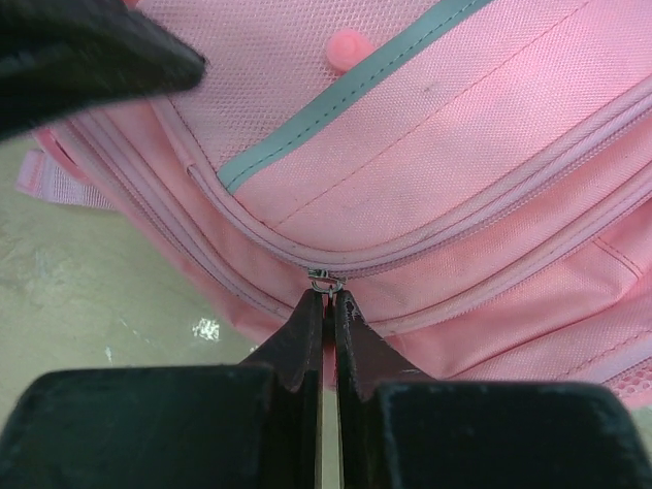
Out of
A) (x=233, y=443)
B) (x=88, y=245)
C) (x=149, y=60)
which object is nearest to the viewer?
(x=233, y=443)

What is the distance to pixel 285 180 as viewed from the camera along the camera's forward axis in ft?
0.444

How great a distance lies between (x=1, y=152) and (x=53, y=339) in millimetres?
118

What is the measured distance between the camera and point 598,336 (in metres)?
0.142

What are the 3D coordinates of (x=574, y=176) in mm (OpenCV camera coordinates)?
(86, -23, 137)

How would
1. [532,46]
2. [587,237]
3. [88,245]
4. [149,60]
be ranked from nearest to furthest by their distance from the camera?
1. [149,60]
2. [532,46]
3. [587,237]
4. [88,245]

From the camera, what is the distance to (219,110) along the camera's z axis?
5.56 inches

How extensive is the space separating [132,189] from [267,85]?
2.74 inches

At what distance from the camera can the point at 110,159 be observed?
0.163m

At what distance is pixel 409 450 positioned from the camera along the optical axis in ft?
0.098

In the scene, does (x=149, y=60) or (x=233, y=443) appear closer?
(x=233, y=443)

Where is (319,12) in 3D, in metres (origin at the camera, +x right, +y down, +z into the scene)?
(-0.002, -0.075, 0.131)

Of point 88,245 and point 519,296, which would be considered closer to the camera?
point 519,296

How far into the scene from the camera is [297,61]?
0.436ft

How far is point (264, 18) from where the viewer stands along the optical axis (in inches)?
5.36

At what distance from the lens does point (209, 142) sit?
0.470 ft

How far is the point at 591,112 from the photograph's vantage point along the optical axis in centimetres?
12.6

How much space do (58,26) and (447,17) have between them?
10.3 cm

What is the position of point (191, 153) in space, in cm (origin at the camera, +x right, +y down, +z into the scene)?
(-4.8, -3.3, 14.6)

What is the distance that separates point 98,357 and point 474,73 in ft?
0.767

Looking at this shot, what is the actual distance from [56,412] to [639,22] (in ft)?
0.567

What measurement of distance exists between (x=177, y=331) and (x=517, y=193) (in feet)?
0.598

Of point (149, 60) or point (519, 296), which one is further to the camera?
point (519, 296)
